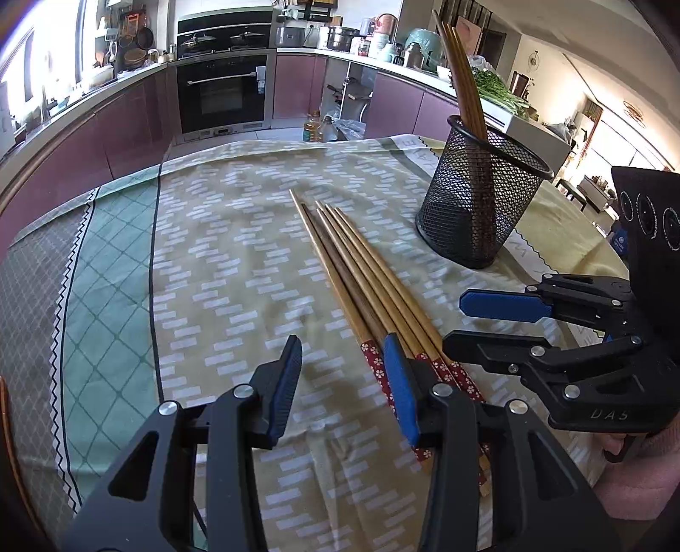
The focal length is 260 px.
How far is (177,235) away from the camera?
167 mm

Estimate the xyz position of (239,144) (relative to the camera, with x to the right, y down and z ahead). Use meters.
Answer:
(-0.113, -0.144, 0.248)

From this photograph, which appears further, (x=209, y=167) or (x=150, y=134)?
(x=150, y=134)

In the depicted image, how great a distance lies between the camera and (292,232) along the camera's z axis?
7.39 inches

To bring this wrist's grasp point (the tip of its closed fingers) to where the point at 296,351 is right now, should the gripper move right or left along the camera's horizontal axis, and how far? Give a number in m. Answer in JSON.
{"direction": "left", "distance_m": 0.020}

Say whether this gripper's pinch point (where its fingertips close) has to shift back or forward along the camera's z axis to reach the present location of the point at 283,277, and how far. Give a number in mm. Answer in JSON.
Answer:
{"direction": "forward", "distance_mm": 30}

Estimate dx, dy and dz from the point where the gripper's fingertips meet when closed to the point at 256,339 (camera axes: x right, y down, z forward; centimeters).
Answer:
(-4.6, 0.0, 0.1)

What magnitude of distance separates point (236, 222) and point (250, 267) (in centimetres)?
4.8

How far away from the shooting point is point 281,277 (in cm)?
16.0

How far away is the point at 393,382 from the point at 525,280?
0.589 ft

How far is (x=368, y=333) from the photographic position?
14.2 centimetres

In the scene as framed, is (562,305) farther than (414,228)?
No

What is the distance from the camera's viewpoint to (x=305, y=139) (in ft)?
5.697

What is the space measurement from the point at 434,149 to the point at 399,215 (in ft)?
0.627

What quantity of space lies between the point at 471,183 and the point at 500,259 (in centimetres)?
9.2

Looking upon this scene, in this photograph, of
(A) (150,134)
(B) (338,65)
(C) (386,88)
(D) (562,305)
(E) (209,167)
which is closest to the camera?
(D) (562,305)

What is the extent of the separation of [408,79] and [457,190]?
1.091 metres

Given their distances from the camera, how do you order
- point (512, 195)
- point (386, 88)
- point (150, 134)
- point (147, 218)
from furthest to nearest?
point (150, 134) > point (386, 88) > point (147, 218) > point (512, 195)

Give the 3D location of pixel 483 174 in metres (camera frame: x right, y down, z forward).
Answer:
(0.092, -0.065, 0.143)

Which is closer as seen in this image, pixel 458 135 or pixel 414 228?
pixel 458 135

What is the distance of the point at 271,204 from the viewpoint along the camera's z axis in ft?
0.663

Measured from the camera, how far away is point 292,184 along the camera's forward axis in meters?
0.222

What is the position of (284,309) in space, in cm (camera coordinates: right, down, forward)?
(-3.3, 2.0, 14.6)

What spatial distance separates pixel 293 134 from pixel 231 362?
2.328 metres

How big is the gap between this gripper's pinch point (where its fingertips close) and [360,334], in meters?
0.016

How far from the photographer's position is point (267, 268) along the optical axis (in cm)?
16.3

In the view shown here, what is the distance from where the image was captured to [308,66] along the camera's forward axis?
1.693 metres
